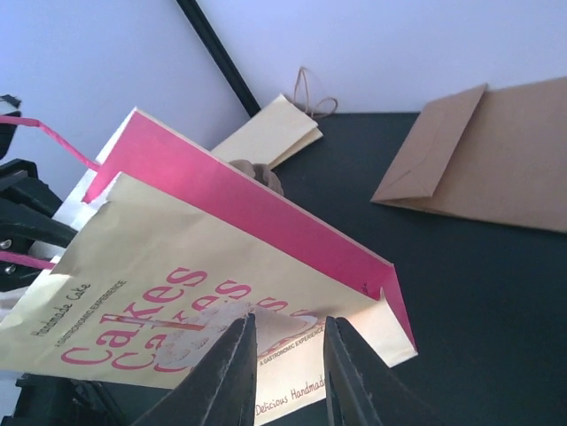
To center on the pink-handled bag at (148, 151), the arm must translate left.
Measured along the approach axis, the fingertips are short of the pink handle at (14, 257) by 10.7 centimeters.
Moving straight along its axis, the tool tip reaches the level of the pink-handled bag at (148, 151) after 9.0 centimeters.
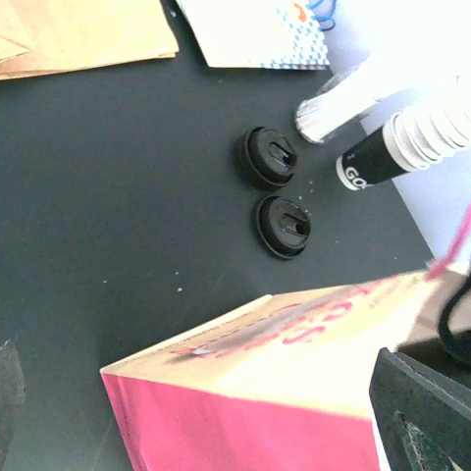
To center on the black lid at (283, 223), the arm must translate right.
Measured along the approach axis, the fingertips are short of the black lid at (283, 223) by 37.8 centimeters.
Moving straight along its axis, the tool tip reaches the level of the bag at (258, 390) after 4.9 centimeters.
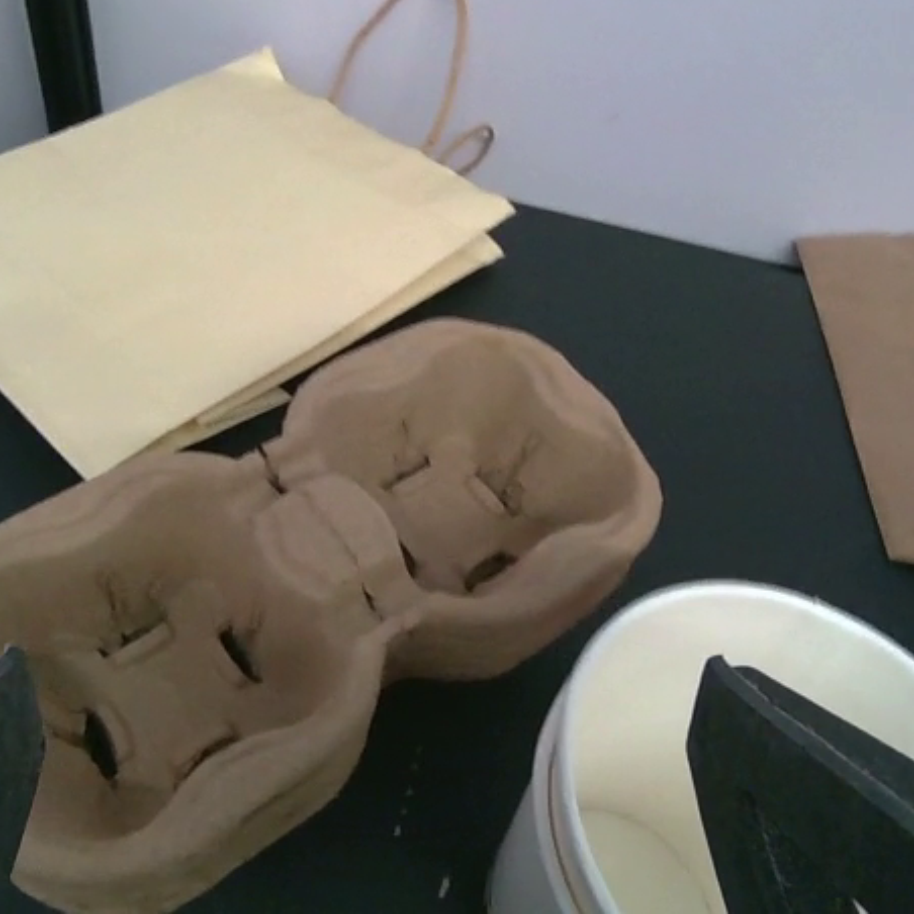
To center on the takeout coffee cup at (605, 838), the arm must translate right.
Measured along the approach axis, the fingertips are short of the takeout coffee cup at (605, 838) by 8.7 centimeters.
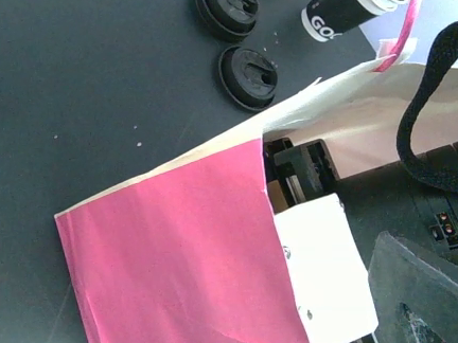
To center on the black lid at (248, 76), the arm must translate right.
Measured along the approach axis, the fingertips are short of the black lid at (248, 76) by 39.2 centimeters.
